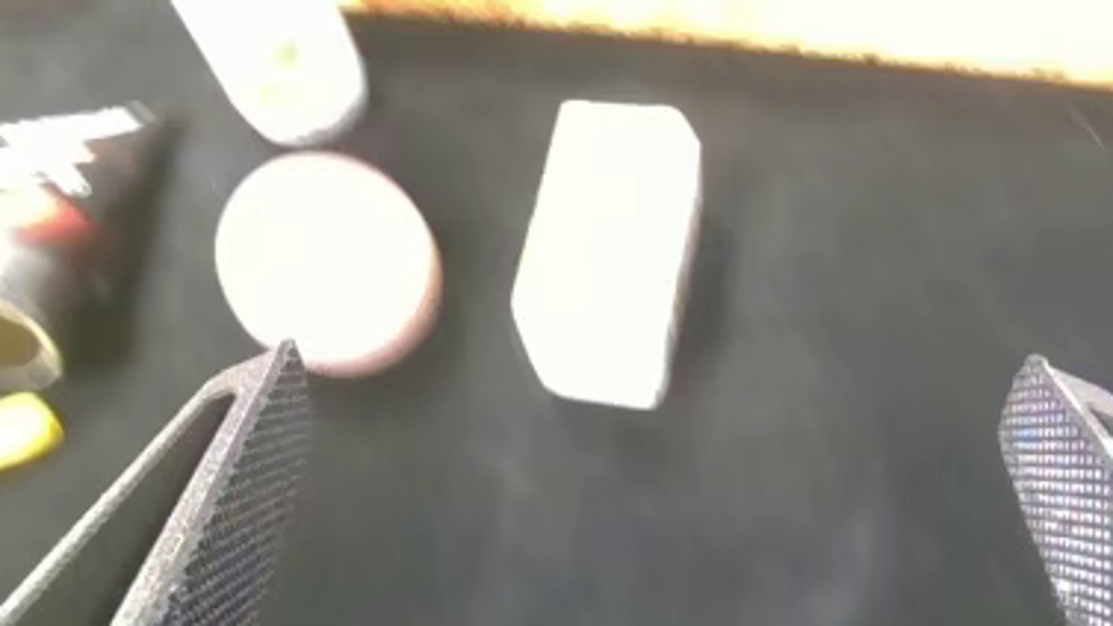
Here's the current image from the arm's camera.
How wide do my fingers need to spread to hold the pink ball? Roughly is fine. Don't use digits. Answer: Seventy-seven millimetres.
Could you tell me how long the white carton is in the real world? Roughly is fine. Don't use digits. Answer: Ninety-six millimetres.
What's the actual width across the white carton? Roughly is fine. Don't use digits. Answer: Fifty-one millimetres.
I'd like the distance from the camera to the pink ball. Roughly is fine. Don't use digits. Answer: Two hundred ninety-five millimetres.
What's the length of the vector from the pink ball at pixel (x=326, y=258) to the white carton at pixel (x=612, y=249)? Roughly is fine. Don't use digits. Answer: Eighty-eight millimetres.
